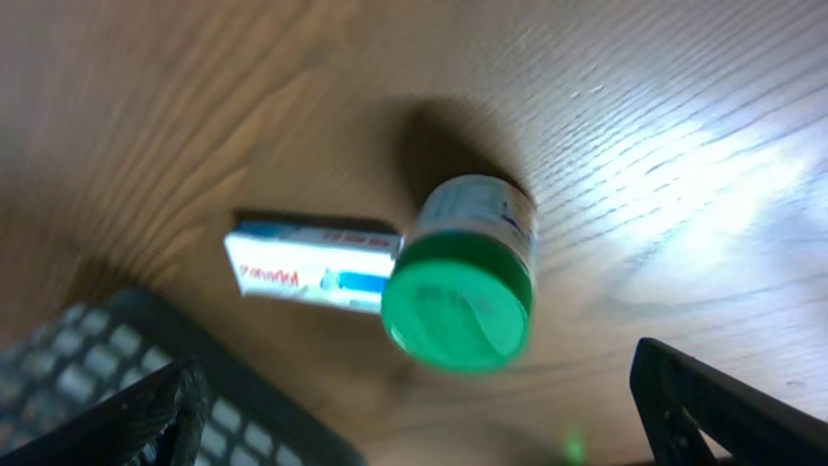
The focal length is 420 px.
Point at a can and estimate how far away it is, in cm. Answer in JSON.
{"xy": [458, 295], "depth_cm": 17.6}
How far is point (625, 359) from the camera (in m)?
0.28
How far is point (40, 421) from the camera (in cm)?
26.8
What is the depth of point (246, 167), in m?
0.28
